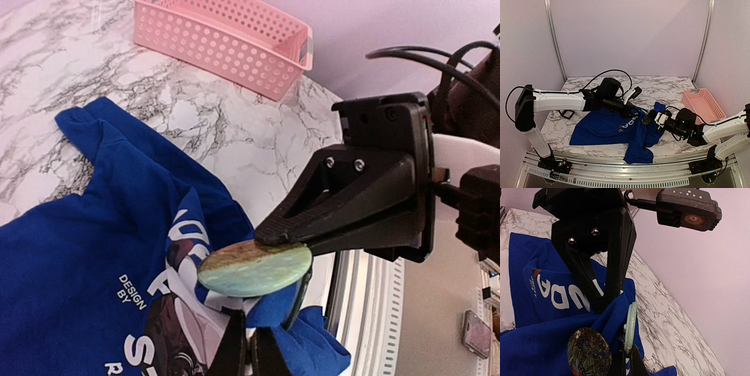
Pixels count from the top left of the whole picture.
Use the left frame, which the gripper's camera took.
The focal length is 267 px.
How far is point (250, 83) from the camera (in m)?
0.404
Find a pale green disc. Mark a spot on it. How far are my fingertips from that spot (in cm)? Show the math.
Where the fingertips would meet: at (249, 322), depth: about 9.3 cm
Pale green disc: at (253, 266), depth: about 9.6 cm
Ahead = object depth - fingertip depth = 9.6 - 9.3 = 0.3 cm
Right of the fingertips: about 0.2 cm
Down from the fingertips: about -2.2 cm
Total distance = sqrt(ahead^2 + right^2 + down^2) = sqrt(0.3^2 + 0.2^2 + (-2.2)^2) = 2.2 cm
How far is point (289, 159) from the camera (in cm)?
37.1
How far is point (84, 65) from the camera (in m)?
0.312
